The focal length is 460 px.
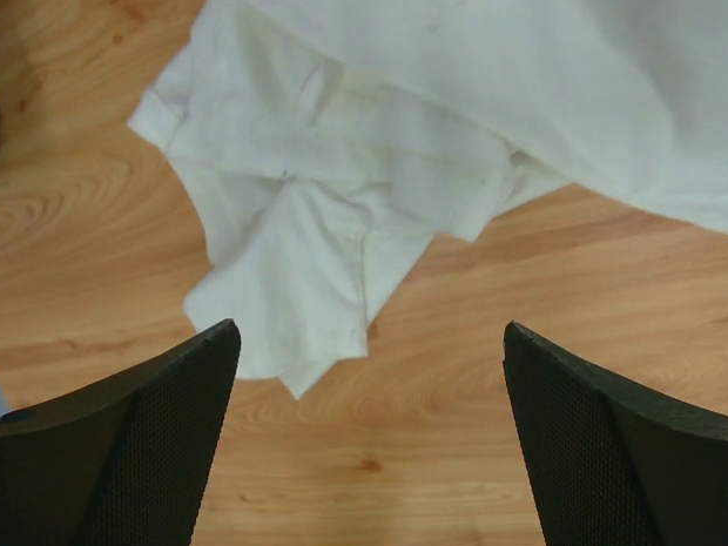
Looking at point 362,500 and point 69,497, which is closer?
point 69,497

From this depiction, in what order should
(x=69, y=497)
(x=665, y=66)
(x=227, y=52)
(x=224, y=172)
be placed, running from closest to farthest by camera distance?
(x=69, y=497) < (x=665, y=66) < (x=227, y=52) < (x=224, y=172)

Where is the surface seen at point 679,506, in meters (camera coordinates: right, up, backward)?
(0.045, -0.033, -0.064)

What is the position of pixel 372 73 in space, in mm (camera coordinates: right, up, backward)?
(4, 96, -219)

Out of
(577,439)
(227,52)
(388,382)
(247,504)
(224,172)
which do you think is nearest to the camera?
(577,439)

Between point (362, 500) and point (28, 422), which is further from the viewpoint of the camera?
point (362, 500)

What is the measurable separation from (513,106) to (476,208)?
0.054 m

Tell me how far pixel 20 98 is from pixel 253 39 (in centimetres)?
19.5

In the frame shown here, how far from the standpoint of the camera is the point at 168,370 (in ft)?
0.335

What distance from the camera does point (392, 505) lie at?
360 mm

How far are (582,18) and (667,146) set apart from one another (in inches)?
3.04

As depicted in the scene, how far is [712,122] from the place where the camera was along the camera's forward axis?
0.722ft

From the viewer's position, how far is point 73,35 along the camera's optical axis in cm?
29.5

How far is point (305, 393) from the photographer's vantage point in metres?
0.344

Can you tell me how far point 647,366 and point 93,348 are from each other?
16.37 inches

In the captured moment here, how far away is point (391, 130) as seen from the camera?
0.226 m

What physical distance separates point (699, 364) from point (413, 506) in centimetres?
22.4

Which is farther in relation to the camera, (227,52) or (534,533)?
(534,533)

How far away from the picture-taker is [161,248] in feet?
1.093

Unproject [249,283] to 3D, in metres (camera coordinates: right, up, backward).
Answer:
(-0.068, -0.006, -0.274)

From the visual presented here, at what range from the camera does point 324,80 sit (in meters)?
0.236

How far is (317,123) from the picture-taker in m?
0.245

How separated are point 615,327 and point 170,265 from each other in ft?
0.988
